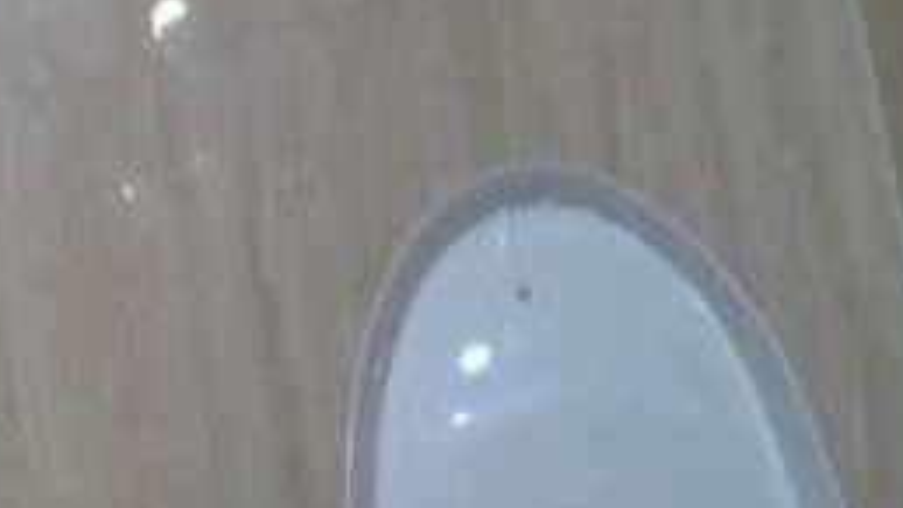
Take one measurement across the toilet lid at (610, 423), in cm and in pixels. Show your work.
Physical span ≈ 37.0 cm
Edges: (350, 490), (791, 378)
Apparent span = √((791 - 350)² + (490 - 378)²) = 455 px
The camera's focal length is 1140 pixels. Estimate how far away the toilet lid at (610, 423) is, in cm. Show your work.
Depth = focal length × physical span / apparent span = 1140 × 37.0 / 455 = 92.7 cm
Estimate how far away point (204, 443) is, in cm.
120.6
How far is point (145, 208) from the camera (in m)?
1.24
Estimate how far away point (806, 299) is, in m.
1.24
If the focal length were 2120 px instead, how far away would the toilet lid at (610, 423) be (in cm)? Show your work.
Depth = focal length × physical span / apparent span = 2120 × 37.0 / 455 = 172.4 cm
